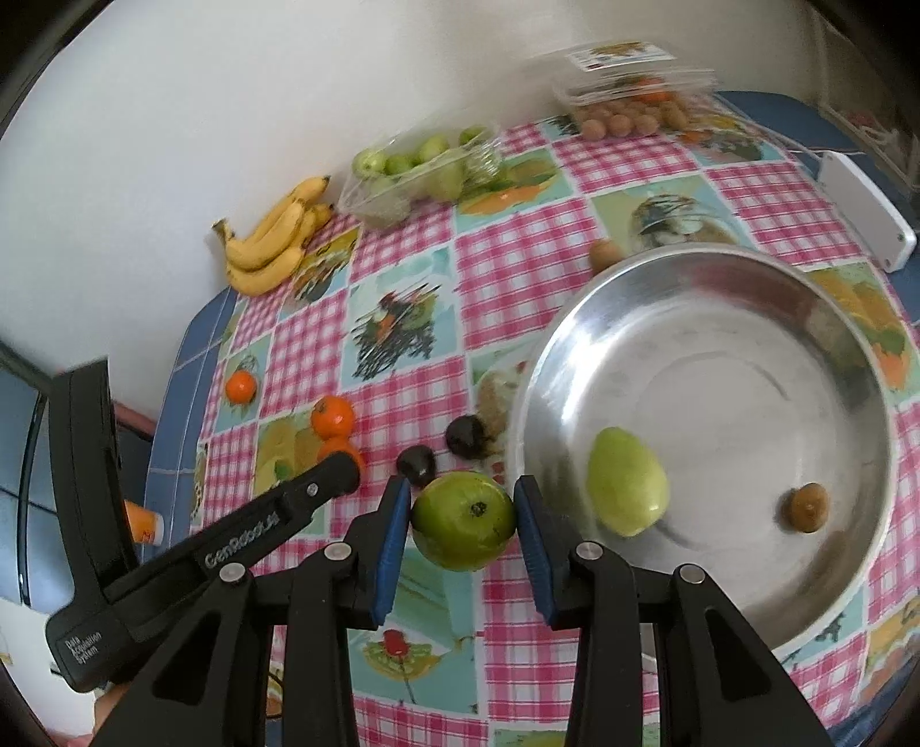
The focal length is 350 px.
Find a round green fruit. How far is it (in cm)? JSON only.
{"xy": [461, 517], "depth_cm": 10.1}
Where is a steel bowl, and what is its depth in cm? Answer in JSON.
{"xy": [710, 351], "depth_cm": 17.4}
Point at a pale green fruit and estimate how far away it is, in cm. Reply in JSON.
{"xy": [627, 481], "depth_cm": 14.5}
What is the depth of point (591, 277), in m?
0.231
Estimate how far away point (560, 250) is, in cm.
25.0
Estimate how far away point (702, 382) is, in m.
0.171
